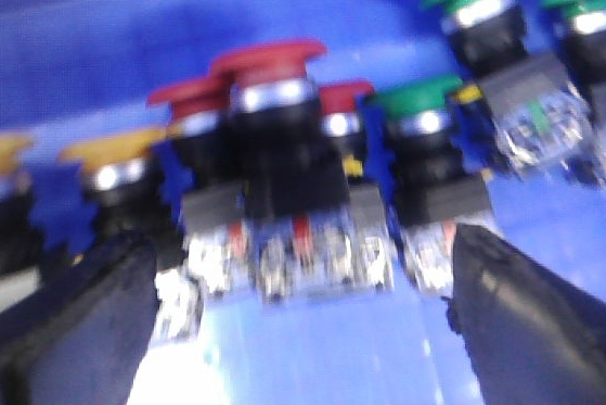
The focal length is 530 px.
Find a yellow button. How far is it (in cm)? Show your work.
Pixel: (97, 153)
Edge pixels: (75, 160), (164, 134)
Size in the image = √((164 - 75)² + (160 - 134)²) = 93 px
Physical size ≈ 3.0 cm
Depth = focal length · physical size / size in the image = 530 · 3.0 / 93 = 17.1 cm
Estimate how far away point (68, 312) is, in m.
0.08
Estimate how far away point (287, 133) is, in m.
0.16
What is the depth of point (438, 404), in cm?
22.0
